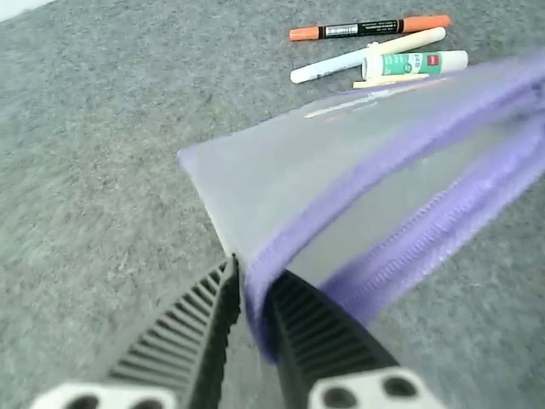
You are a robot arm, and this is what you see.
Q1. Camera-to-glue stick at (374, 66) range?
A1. 32.4 cm

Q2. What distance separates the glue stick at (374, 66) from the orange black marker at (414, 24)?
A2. 6.2 cm

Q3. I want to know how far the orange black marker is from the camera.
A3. 34.3 cm

